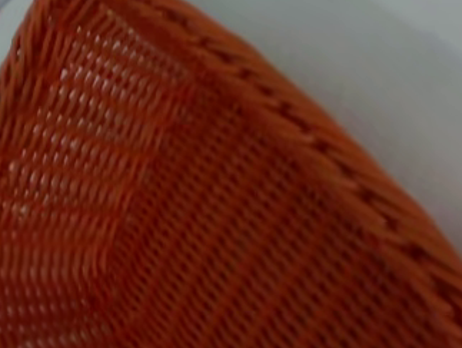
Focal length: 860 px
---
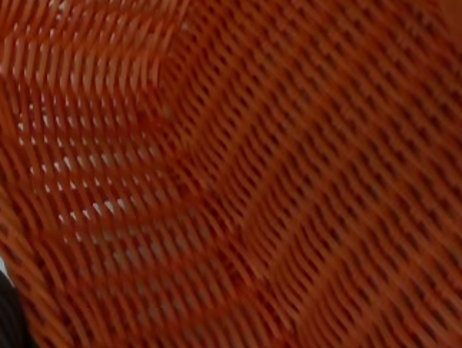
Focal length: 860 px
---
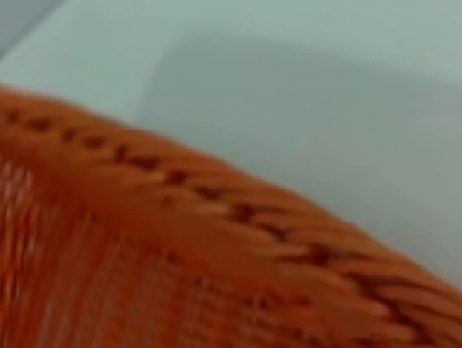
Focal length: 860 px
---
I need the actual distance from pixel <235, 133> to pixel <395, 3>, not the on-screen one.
4.0 inches

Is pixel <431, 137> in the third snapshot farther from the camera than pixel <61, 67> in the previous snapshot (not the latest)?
No

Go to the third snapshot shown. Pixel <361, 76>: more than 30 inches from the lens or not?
No

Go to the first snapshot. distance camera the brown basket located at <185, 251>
18.1 inches

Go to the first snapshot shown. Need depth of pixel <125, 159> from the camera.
19.0 inches

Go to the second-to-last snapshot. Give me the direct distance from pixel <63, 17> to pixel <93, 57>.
1.0 inches

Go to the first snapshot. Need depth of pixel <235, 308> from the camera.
17.0 inches

